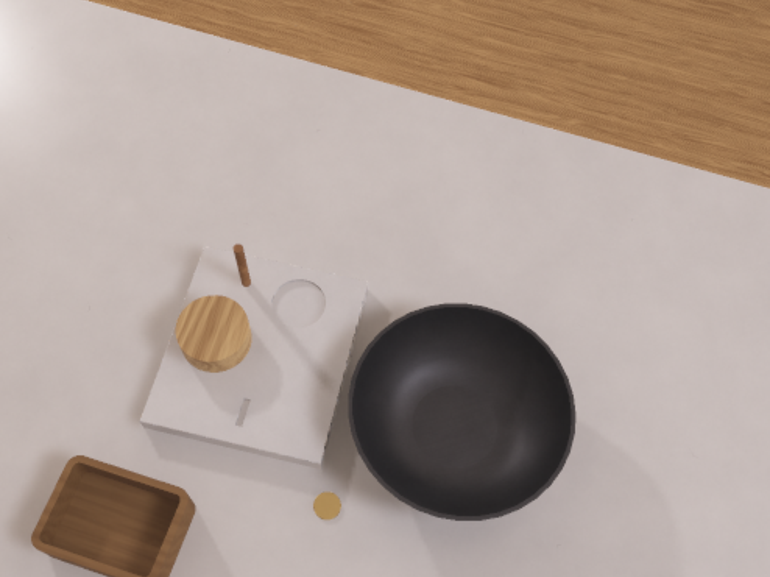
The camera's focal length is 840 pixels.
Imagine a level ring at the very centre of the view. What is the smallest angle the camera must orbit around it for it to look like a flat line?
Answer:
63 deg
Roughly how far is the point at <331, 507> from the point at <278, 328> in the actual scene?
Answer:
13.6 cm
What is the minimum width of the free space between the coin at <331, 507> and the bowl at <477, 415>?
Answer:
3.9 cm
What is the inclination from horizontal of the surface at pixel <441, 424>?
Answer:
0 deg
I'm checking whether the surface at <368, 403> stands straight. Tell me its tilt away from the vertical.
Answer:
35 deg
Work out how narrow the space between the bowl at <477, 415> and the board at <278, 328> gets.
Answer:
2.2 cm
